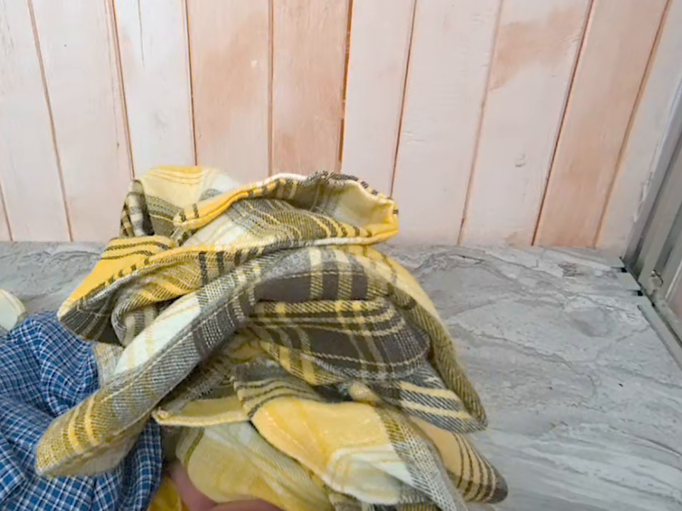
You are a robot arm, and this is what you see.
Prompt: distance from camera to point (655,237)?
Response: 24.7 inches.

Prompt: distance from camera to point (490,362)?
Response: 20.1 inches.

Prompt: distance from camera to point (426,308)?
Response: 10.6 inches.

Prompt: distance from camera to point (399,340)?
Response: 10.0 inches.

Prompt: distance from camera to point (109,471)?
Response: 11.8 inches.

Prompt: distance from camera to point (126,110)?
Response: 21.2 inches.

